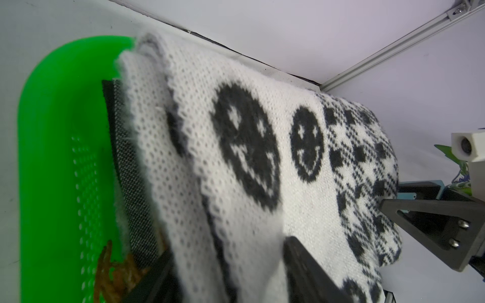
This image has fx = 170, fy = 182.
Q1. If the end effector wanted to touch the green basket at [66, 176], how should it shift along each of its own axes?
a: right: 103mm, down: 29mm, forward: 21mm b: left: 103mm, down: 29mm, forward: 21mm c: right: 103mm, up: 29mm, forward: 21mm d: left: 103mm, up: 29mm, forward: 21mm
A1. d

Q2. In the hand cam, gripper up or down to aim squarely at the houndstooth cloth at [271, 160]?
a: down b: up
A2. b

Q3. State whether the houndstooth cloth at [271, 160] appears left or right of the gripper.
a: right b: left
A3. a

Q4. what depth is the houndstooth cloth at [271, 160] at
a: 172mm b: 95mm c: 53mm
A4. b

